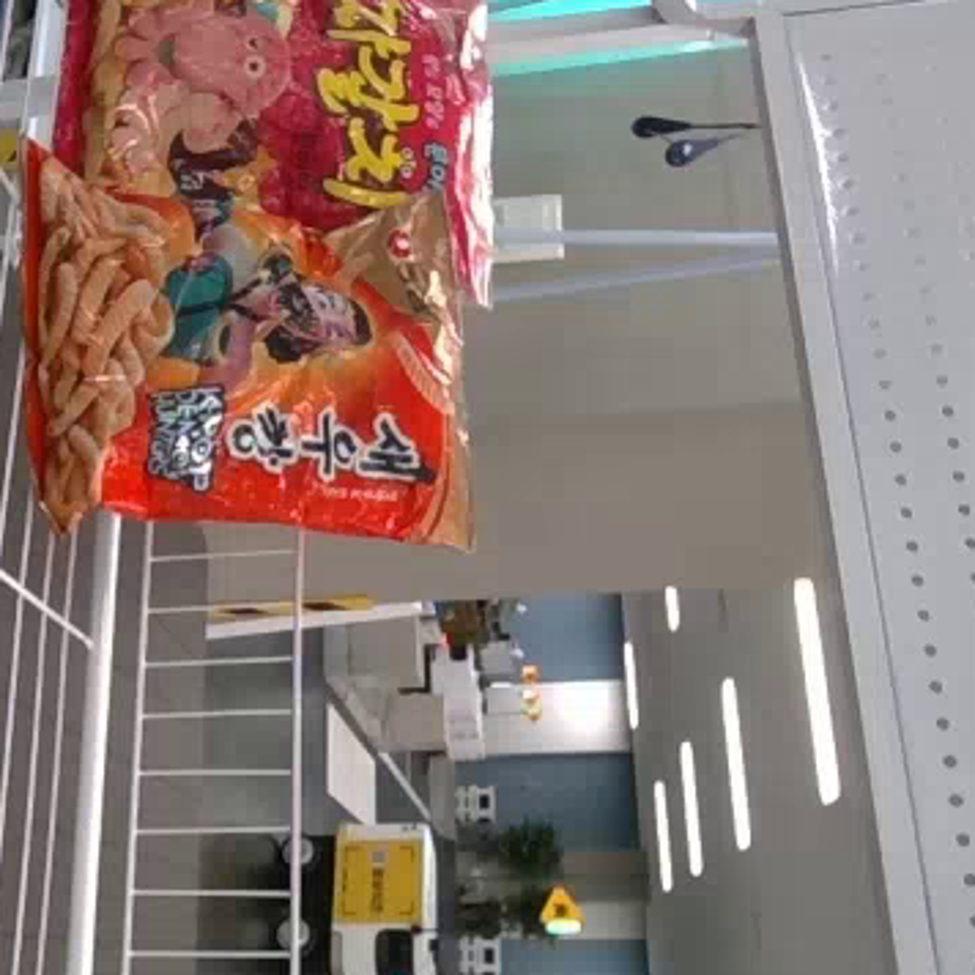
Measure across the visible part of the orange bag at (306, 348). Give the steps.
True size ≈ 19.4 cm
Edge pixels: (29, 337), (458, 355)
Size in the image = sqrt((458 - 29)^2 + (355 - 337)^2) = 429 px
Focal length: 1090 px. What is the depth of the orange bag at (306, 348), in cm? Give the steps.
Distance from the camera = focal length * true size / size in the image = 1090 * 19.4 / 429 = 49.3 cm
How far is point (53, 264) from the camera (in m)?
0.452
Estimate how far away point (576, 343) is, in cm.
168.0
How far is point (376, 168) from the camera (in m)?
0.517
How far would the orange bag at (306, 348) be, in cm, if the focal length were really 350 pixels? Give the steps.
Distance from the camera = focal length * true size / size in the image = 350 * 19.4 / 429 = 15.8 cm
